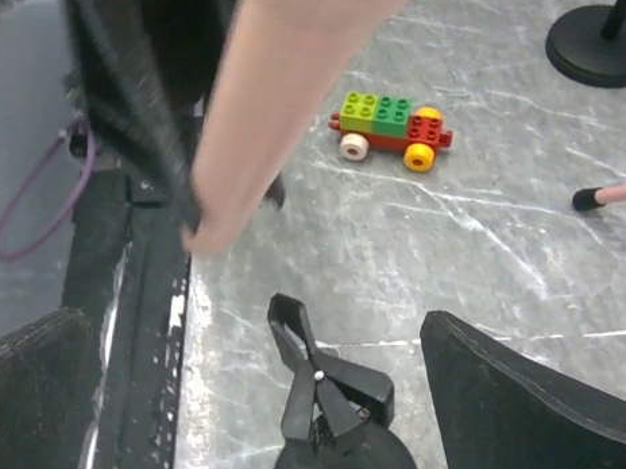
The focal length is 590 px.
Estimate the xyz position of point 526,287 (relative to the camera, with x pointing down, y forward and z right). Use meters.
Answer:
(0.046, 0.511, 0.181)

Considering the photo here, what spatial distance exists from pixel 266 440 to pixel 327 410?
0.23 m

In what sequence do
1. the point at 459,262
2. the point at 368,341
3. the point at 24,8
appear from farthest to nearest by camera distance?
the point at 24,8 > the point at 459,262 > the point at 368,341

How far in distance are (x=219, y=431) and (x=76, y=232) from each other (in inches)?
9.89

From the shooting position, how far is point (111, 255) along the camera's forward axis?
0.55 meters

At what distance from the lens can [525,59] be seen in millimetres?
656

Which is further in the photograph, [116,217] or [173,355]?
[116,217]

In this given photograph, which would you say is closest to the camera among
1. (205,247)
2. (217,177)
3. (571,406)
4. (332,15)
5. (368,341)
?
(571,406)

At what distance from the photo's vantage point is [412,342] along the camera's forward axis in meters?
0.49

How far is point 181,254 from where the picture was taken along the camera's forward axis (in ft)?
1.80

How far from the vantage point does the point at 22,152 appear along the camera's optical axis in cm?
63.0

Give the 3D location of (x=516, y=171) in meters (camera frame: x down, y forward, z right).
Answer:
(-0.060, 0.578, 0.194)

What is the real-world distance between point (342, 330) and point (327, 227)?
106 mm

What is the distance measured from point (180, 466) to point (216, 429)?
1.56 inches

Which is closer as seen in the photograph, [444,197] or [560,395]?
[560,395]

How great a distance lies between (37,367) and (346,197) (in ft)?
1.55

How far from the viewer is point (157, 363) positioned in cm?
49.2

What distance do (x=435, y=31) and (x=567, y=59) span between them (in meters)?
0.15

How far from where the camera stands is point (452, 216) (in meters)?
0.55

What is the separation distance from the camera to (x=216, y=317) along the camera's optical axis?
1.686 feet

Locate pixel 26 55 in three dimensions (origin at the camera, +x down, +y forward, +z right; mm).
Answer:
(-225, 716, -361)

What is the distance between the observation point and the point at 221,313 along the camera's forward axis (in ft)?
1.69

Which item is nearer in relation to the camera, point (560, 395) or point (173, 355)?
point (560, 395)
